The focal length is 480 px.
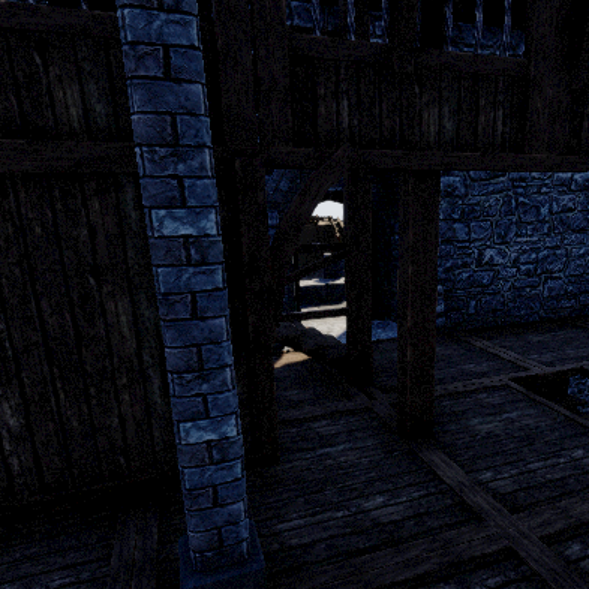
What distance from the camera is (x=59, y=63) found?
398 cm

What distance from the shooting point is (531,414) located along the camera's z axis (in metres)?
5.80

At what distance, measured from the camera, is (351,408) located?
6.34m

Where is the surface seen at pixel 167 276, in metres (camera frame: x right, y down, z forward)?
(-0.67, -0.08, 2.77)

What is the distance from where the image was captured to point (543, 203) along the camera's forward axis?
9976 mm

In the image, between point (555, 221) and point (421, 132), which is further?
point (555, 221)

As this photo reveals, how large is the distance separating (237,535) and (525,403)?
4.67 m

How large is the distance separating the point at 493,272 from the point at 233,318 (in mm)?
7349

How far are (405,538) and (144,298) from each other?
2.99 m

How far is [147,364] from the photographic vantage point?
443 cm

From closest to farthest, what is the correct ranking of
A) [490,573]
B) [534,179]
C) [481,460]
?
[490,573] < [481,460] < [534,179]

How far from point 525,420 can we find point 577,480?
1.39 m

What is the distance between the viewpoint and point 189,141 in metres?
2.69

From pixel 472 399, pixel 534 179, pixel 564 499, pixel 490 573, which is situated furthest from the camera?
pixel 534 179

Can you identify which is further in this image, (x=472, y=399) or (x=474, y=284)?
(x=474, y=284)

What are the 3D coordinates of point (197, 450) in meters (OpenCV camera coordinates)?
(-0.57, 0.96, 2.95)

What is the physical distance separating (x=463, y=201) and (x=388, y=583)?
26.1ft

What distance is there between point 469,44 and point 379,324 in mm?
5801

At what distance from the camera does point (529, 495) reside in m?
4.12

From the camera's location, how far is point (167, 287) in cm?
277

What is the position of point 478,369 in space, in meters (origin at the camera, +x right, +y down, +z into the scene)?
(3.10, 1.27, 7.60)

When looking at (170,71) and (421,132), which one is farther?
(421,132)

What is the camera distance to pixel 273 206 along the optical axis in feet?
28.5
